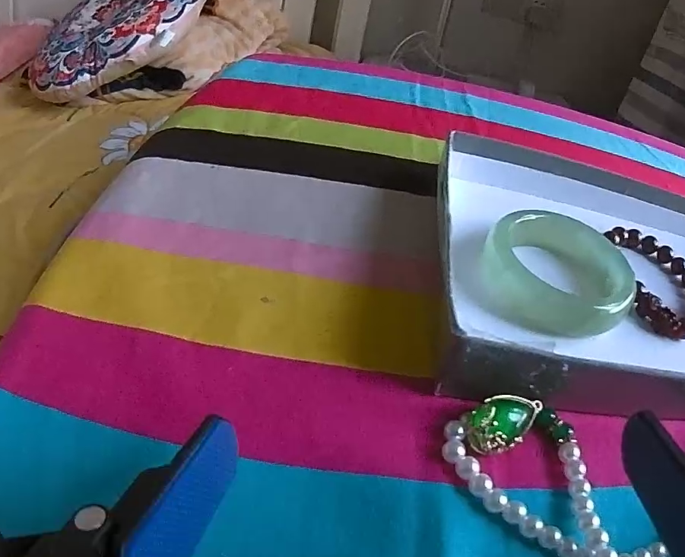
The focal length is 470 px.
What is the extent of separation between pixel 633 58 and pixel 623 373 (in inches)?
46.22

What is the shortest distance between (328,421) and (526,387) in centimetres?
7.0

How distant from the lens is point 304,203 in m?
0.248

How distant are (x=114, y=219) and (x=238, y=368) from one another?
0.118 m

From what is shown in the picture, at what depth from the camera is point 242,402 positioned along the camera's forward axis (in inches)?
6.06

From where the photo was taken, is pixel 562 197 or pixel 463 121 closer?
pixel 562 197

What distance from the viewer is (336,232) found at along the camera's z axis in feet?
0.761

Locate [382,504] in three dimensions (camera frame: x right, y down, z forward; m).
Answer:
(0.010, 0.068, 0.131)

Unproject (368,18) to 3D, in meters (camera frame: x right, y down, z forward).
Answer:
(0.037, -0.599, 0.970)

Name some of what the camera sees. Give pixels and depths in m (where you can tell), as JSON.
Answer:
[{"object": "green pendant", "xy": [503, 422], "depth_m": 0.144}, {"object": "dark red bead bracelet", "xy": [664, 282]}, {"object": "striped cloth", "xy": [250, 290], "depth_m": 0.195}, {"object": "grey box", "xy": [539, 377], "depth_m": 0.147}, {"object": "green jade bangle", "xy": [558, 272]}]

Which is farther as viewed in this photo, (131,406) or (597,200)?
(597,200)

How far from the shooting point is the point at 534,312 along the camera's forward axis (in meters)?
0.185

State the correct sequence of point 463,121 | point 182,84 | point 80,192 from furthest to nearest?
point 182,84 > point 80,192 > point 463,121

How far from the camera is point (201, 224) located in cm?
22.6

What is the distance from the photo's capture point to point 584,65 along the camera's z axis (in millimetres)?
975

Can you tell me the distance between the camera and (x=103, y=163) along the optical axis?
1.867 ft

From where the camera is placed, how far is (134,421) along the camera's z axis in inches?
5.64

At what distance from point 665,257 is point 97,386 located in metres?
0.302
